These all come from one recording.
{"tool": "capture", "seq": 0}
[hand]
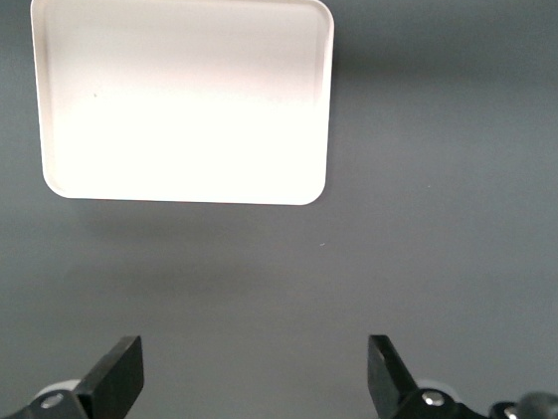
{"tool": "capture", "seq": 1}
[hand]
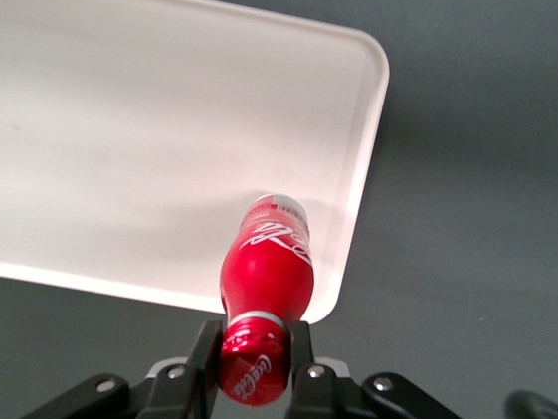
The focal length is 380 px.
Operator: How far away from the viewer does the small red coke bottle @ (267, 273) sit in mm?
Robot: 170 millimetres
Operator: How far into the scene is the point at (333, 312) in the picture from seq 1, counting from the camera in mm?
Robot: 368 millimetres
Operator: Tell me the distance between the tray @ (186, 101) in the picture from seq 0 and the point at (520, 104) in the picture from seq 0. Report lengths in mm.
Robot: 458 millimetres
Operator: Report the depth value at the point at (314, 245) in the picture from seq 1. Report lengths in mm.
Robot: 352 millimetres
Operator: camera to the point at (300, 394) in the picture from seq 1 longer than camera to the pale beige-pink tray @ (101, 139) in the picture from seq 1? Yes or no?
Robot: No
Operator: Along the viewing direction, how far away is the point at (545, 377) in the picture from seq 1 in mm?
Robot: 395 millimetres
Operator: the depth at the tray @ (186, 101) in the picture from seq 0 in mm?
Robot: 499 millimetres
